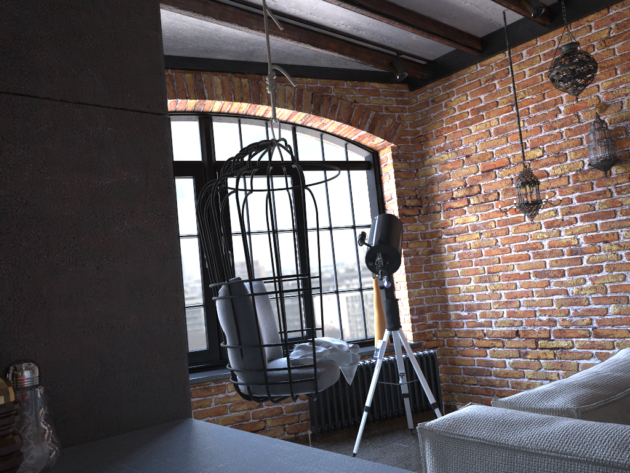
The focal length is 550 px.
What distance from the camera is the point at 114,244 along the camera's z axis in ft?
2.75

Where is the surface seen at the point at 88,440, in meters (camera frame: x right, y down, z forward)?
(-0.32, 0.29, 0.78)

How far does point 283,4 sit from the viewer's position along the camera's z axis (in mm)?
3272

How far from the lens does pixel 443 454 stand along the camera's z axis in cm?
135

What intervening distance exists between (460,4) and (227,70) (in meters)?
1.65

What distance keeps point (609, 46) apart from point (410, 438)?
2771 mm

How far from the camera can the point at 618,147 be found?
11.0ft

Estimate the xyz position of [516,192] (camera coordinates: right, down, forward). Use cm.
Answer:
(143, -34, 388)

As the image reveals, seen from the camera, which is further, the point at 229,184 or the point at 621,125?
the point at 229,184

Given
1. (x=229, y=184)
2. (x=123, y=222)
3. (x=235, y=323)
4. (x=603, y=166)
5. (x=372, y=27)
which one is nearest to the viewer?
(x=123, y=222)

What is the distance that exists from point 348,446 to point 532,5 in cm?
293

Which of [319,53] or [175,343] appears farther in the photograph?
[319,53]

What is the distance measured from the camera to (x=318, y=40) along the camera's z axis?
3651mm

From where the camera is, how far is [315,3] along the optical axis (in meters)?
3.30

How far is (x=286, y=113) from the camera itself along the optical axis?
165 inches

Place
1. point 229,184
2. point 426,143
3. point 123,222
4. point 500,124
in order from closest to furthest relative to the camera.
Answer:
point 123,222, point 500,124, point 426,143, point 229,184

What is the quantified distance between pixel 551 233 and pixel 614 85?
99 cm

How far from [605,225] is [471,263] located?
1.01 meters

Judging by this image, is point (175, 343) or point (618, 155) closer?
point (175, 343)

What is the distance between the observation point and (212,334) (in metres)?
3.97

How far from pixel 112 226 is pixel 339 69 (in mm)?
3752

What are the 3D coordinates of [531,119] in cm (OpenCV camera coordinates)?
(150, -83, 378)

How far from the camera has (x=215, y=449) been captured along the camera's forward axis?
2.21 ft
